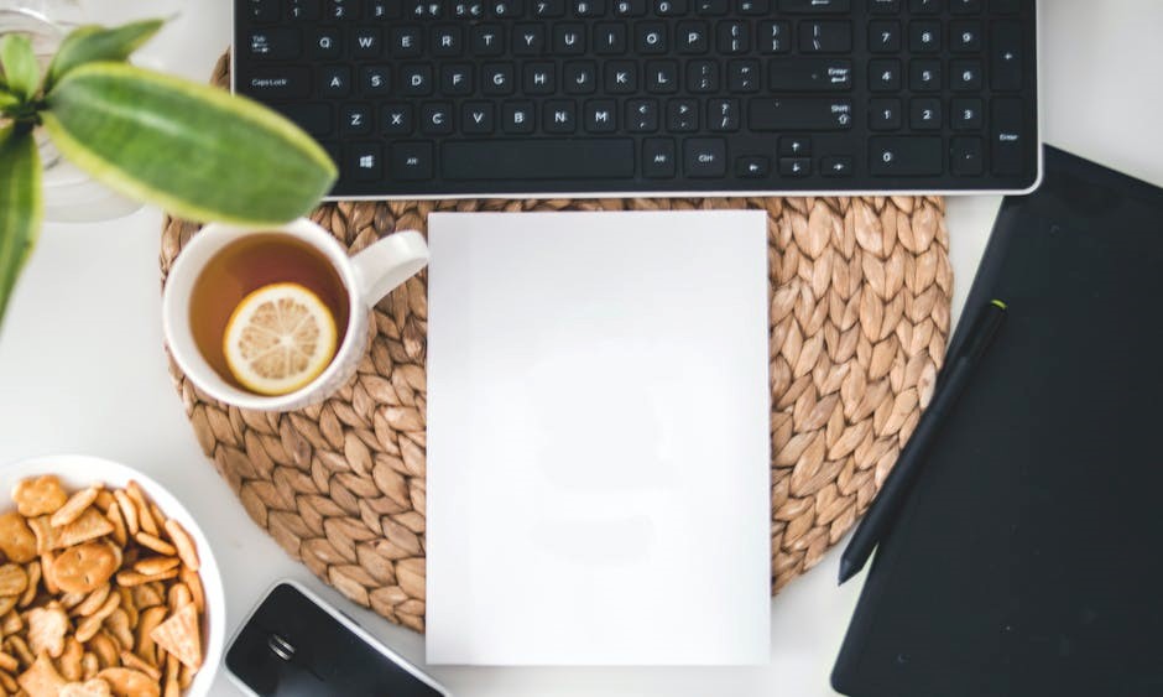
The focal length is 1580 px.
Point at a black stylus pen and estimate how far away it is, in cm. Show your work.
Position in the image: (919, 443)
Edges: (840, 582), (999, 300)
Size in the image = √((999 - 840)² + (582 - 300)²) = 324 px
Physical size ≈ 15.4 cm
Distance = focal length × physical size / size in the image = 1580 × 15.4 / 324 = 75.1 cm
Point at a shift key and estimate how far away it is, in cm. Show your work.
Position in the image: (799, 114)
Edges: (747, 114), (851, 115)
Size in the image = √((851 - 747)² + (115 - 114)²) = 104 px
Physical size ≈ 4.9 cm
Distance = focal length × physical size / size in the image = 1580 × 4.9 / 104 = 74.4 cm
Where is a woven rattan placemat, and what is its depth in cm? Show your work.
Position in the image: (817, 388)
Edges: (217, 462), (947, 326)
Size in the image = √((947 - 217)² + (462 - 326)²) = 743 px
Physical size ≈ 35.5 cm
Distance = focal length × physical size / size in the image = 1580 × 35.5 / 743 = 75.5 cm
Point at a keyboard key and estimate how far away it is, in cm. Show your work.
Position in the image: (537, 157)
Edges: (441, 160), (634, 157)
Size in the image = √((634 - 441)² + (160 - 157)²) = 193 px
Physical size ≈ 9.0 cm
Distance = focal length × physical size / size in the image = 1580 × 9.0 / 193 = 73.7 cm
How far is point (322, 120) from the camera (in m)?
0.740
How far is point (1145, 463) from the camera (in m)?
0.755
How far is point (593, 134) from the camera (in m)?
0.743
